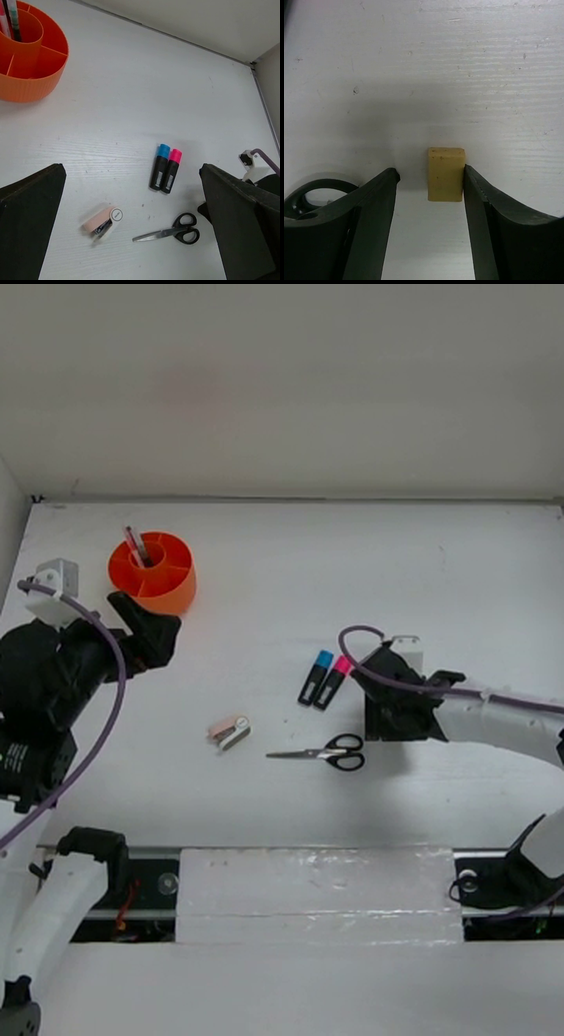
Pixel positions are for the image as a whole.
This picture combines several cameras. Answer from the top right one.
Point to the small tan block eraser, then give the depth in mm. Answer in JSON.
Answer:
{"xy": [446, 173], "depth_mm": 140}

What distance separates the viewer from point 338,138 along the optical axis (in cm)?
14.5

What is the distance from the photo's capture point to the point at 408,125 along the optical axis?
0.139 meters

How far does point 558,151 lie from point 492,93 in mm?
56

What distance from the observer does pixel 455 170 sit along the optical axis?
13.8 cm

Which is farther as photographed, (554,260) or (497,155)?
(497,155)

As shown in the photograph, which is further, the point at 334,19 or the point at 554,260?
the point at 334,19

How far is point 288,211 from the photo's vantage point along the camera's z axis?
159 mm

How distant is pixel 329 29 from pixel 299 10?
0.017m

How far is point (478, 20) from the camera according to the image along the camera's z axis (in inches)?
4.55

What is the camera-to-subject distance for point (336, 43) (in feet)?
0.409

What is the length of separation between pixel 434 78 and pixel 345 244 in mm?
92

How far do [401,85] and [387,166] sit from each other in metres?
0.053

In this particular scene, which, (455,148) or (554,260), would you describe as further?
(455,148)

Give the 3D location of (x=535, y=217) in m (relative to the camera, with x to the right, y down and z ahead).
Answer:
(0.033, 0.023, 0.066)

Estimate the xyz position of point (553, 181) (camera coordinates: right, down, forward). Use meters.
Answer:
(0.085, 0.027, 0.146)

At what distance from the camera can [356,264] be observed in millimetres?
77

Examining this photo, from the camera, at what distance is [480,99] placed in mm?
130
